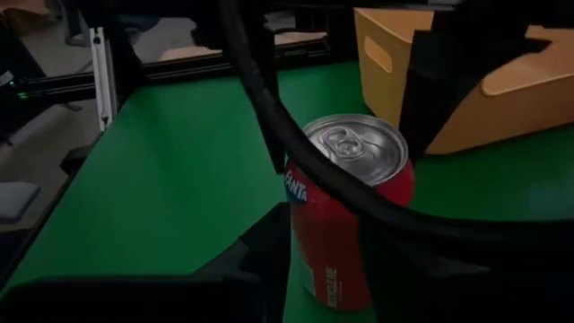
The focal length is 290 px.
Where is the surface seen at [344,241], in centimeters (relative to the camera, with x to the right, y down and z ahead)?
(2.7, 3.9, 14.4)

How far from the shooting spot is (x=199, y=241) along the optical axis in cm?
25.3

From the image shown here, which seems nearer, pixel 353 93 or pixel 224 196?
pixel 224 196

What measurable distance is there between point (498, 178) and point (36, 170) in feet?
6.92

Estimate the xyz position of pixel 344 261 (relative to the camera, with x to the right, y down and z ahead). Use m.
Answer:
(0.029, 0.052, 0.154)

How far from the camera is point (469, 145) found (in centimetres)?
29.0

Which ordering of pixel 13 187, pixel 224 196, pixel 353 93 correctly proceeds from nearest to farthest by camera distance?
pixel 224 196 < pixel 353 93 < pixel 13 187

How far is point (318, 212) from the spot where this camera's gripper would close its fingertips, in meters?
0.03

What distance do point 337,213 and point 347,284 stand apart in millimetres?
61

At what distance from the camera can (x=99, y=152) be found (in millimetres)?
365

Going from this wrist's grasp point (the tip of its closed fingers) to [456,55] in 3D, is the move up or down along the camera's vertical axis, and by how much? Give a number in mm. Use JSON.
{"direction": "up", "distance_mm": 67}

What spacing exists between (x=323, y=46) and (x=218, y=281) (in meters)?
0.52

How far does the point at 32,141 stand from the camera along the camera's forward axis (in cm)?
186.6

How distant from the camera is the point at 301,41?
0.52 metres

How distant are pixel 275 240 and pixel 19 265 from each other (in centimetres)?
30.8

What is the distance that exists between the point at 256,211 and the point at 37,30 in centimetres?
445.2

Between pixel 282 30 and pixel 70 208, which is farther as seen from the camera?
pixel 282 30

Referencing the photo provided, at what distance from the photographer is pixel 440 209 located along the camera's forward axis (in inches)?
9.85

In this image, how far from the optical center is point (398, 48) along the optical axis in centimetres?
24.3

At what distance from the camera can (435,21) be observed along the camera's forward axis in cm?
14.5

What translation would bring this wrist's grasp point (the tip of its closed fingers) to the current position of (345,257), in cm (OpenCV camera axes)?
(1.9, 3.1, 4.3)

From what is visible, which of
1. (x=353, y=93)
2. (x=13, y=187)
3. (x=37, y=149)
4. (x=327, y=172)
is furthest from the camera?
(x=37, y=149)

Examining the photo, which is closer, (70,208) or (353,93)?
(70,208)

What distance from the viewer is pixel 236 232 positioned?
256 millimetres

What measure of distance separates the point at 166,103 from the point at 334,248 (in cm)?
38.6

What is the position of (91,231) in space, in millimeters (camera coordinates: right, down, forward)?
(-189, 65, 274)

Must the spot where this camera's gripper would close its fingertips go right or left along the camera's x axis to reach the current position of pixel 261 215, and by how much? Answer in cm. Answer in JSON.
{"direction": "left", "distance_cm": 3.6}
